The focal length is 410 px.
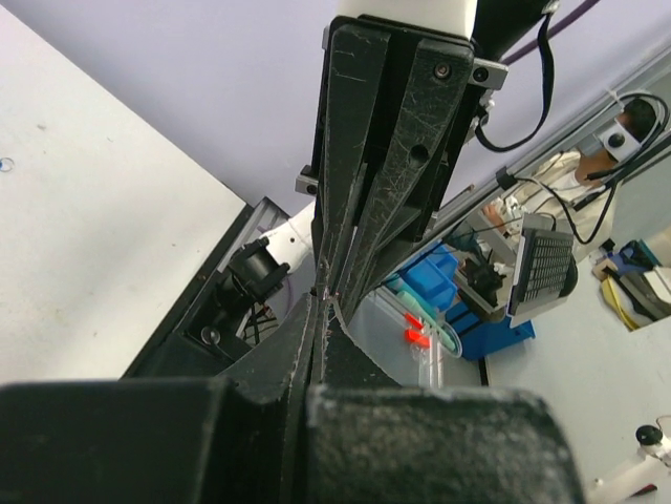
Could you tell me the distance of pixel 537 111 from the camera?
0.68 meters

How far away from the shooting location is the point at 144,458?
3.0cm

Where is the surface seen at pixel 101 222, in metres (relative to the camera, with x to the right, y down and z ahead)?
(-0.340, -0.051, 0.600)

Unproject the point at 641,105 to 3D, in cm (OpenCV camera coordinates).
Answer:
(47.5, -23.3, 62.8)

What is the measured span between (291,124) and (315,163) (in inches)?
24.10

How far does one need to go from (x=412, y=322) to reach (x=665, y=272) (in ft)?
7.14

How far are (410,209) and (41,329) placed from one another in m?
0.47

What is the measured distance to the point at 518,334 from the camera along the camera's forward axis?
263.2 centimetres

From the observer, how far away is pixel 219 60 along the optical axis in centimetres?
74.4

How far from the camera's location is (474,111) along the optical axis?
186 millimetres

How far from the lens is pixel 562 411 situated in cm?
227.3

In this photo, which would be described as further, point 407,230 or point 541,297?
point 541,297

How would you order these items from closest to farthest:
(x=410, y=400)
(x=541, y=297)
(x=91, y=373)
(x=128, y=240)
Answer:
(x=410, y=400) < (x=91, y=373) < (x=128, y=240) < (x=541, y=297)

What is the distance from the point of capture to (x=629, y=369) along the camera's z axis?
84.12 inches

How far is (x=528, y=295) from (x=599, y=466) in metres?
1.87

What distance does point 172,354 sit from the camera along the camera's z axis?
56.1 centimetres

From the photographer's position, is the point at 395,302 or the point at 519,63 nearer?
the point at 519,63
